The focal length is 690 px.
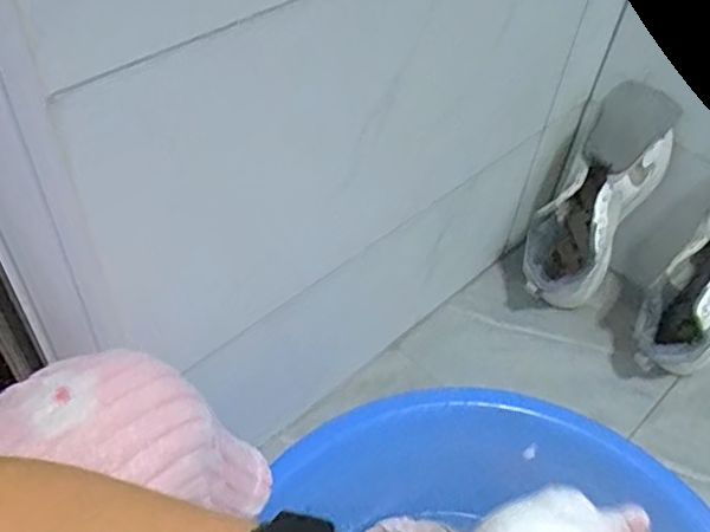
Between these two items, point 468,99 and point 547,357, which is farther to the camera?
point 547,357

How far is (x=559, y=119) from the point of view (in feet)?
2.920

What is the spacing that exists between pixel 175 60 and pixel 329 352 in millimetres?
450

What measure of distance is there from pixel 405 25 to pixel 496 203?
43.2cm

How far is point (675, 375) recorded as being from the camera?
0.916 m

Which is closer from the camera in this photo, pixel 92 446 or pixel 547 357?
pixel 92 446

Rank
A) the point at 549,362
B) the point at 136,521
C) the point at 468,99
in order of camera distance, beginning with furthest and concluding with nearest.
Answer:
the point at 549,362 > the point at 468,99 > the point at 136,521

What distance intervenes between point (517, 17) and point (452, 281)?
0.411m

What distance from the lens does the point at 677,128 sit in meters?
0.871

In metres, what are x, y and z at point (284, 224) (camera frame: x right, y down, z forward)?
(-0.060, -0.036, 0.587)

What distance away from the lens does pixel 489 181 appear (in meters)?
0.850

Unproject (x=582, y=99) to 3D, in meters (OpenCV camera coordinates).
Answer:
(0.295, -0.215, 0.892)

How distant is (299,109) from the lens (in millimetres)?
510

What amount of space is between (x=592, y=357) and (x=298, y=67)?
0.646 metres

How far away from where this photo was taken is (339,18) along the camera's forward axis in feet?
1.547

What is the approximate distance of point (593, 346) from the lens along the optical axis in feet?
3.132

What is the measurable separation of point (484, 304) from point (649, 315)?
215 mm

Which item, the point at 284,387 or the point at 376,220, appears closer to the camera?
the point at 376,220

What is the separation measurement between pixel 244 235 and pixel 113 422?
27.3cm

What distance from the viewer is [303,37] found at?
0.460 m

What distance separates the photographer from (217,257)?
1.879 feet

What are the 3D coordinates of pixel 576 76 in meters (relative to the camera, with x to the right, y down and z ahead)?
(0.271, -0.232, 0.842)

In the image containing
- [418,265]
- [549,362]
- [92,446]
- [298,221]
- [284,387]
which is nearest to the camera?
[92,446]
